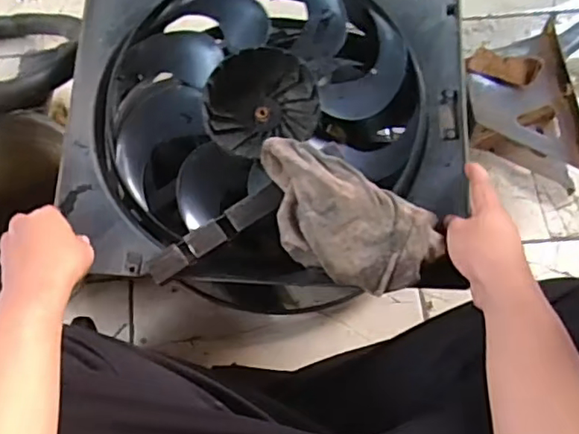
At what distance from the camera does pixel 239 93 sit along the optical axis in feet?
2.346

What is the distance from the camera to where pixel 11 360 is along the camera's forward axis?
0.417 metres

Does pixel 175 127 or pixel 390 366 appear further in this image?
pixel 175 127

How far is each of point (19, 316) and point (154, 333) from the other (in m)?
0.336

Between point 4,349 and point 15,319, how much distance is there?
2.8 cm

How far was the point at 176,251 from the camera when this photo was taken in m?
0.591

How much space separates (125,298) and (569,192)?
2.150 feet

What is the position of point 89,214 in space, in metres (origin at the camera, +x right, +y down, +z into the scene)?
(-0.225, -0.003, 0.640)

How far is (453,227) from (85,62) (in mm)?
453

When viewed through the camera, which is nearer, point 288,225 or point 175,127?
point 288,225

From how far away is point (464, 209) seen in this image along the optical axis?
64.1cm

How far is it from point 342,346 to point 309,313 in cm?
6.2

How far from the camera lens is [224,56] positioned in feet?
2.251

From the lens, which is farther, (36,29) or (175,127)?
(36,29)

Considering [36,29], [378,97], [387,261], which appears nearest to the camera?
[387,261]

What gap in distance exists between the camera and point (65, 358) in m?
0.500

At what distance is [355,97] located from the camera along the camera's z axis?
0.680 meters

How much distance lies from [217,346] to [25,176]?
34.9 cm

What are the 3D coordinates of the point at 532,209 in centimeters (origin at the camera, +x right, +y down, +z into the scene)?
(35.0, -0.9, 86.4)

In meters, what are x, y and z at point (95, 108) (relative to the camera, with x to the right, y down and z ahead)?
(-0.229, -0.127, 0.682)

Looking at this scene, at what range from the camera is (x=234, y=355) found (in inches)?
29.84

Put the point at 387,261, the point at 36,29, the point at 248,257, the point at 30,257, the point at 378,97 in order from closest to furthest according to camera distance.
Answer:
the point at 30,257 < the point at 387,261 < the point at 378,97 < the point at 248,257 < the point at 36,29

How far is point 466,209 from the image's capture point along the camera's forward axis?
0.641 meters
